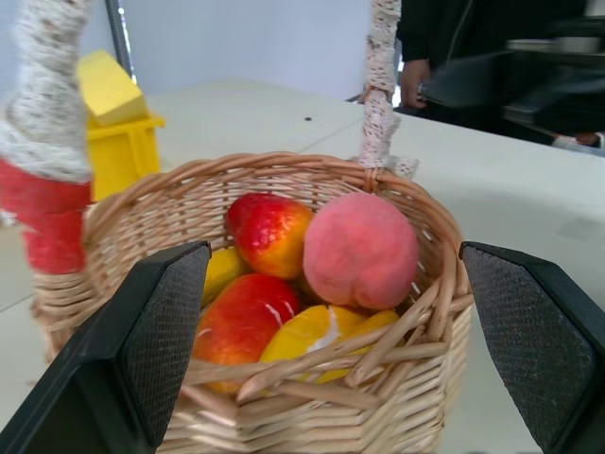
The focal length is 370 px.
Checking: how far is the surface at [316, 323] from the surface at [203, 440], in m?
0.086 m
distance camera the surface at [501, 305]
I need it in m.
0.084 m
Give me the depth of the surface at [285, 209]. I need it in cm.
25.3 cm
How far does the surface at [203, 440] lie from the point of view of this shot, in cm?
12.2 cm
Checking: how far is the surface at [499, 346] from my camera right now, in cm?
8.5 cm
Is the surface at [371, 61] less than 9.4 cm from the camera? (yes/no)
no
